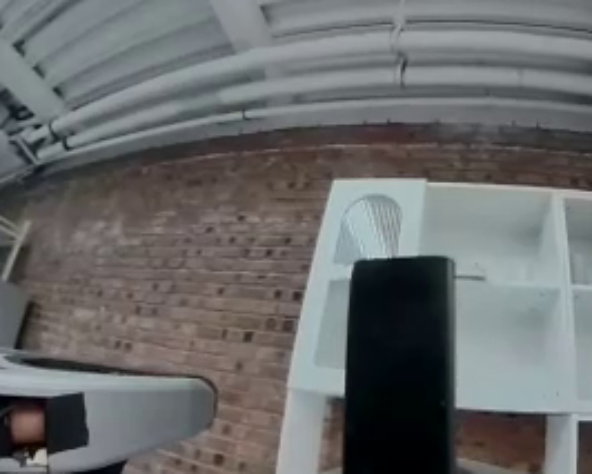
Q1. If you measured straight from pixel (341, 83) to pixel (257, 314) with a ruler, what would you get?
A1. ~103 cm

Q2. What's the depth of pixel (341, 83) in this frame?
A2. 145 cm, roughly.

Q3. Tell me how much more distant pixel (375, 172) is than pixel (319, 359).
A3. 65 cm more distance.

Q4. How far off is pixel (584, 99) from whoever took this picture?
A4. I'd estimate 107 cm.

